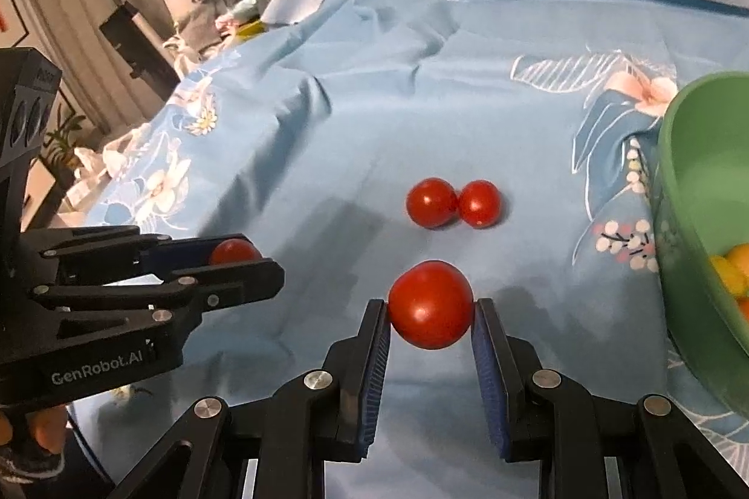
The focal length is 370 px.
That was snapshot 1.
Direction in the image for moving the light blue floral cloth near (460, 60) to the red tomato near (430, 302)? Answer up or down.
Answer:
down
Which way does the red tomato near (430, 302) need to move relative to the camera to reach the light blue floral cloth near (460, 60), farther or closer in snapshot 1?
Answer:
farther
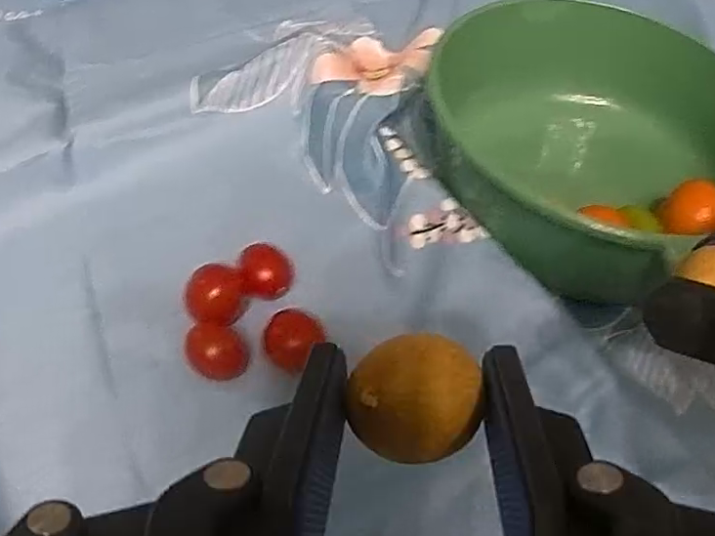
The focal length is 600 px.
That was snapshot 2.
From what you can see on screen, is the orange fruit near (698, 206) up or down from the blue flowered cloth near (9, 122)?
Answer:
down
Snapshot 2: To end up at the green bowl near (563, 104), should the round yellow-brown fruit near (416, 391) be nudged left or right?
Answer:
right
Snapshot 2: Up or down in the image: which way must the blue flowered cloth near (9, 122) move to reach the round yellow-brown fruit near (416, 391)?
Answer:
down
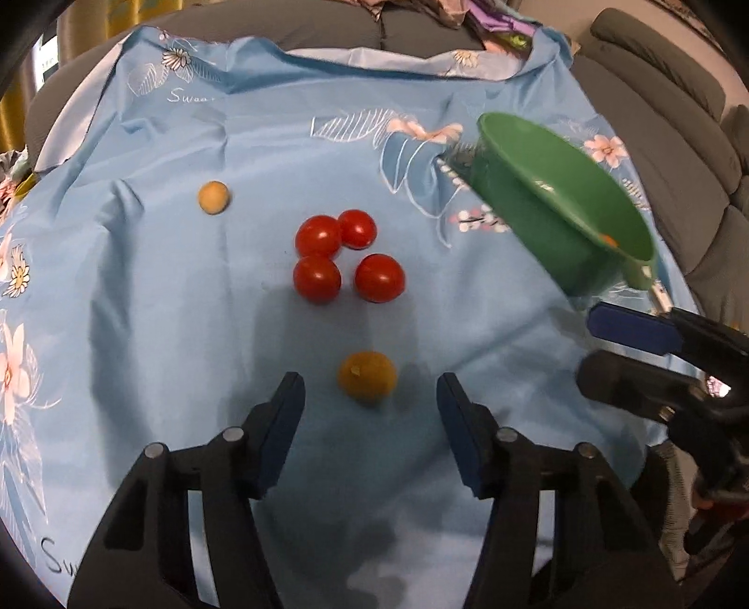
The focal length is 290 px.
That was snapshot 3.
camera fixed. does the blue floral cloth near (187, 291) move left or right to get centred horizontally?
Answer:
right
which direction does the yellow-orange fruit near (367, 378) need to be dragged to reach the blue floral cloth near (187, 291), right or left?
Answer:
left
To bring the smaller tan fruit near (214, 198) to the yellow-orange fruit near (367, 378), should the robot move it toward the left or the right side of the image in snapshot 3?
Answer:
right
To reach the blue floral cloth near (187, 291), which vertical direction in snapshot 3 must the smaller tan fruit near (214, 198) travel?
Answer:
down
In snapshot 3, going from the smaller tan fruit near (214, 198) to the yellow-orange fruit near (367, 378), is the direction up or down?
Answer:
down
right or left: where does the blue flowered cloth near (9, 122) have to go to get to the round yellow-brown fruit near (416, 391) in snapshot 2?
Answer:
right
